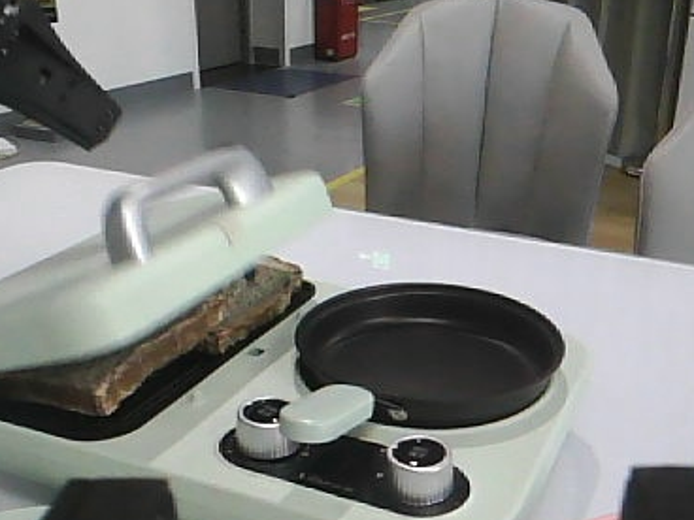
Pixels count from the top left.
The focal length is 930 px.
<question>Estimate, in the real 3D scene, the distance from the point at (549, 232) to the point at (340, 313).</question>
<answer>1.252 metres</answer>
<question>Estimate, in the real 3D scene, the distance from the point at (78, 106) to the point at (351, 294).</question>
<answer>0.229 metres</answer>
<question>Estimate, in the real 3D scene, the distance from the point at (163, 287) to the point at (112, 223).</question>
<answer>0.041 metres</answer>
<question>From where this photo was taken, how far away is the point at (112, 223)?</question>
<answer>0.473 metres</answer>
